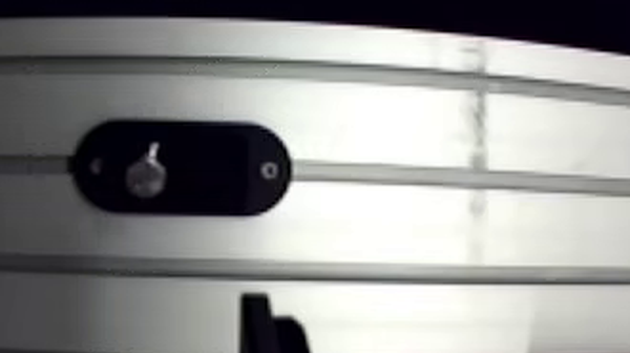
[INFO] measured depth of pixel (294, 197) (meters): 0.36
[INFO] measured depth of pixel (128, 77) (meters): 0.35
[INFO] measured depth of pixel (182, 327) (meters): 0.35
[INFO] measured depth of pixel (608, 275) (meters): 0.40
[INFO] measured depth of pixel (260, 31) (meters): 0.36
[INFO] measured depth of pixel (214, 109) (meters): 0.35
